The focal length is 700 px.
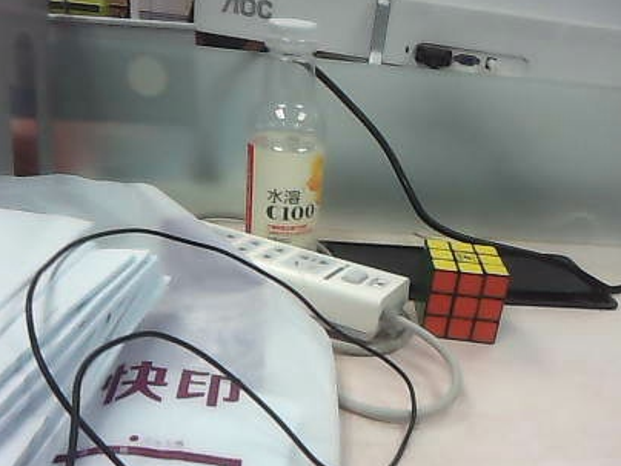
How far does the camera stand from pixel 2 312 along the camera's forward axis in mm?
336

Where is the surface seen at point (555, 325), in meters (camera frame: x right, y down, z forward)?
(0.201, 0.076, 0.564)

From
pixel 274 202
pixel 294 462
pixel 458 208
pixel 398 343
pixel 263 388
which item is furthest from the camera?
pixel 458 208

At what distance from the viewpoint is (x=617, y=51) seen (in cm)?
79.7

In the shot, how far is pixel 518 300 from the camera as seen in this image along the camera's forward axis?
0.598m

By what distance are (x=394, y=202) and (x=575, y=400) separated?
0.301 metres

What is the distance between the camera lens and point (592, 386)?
48.3 cm

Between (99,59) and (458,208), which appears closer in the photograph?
(99,59)

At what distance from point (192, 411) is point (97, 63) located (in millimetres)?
373

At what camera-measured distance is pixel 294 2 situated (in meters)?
0.825

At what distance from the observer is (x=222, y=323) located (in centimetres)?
43.7

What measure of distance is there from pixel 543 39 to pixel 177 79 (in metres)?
0.420

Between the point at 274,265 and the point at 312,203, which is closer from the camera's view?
the point at 274,265

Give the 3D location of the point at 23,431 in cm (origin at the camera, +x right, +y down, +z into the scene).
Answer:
(-11.8, 8.2, 28.8)

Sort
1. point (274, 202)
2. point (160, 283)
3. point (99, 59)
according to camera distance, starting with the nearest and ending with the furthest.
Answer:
1. point (160, 283)
2. point (274, 202)
3. point (99, 59)

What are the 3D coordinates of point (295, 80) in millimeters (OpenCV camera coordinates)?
(-11, -119, 555)

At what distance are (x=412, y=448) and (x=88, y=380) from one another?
187 mm

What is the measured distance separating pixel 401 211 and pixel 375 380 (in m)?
0.286

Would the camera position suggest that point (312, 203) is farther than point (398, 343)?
Yes

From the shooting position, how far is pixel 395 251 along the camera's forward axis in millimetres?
666

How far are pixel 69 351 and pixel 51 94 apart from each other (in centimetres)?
35.8

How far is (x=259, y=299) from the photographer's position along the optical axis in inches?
17.82

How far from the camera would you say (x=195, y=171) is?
2.193 feet
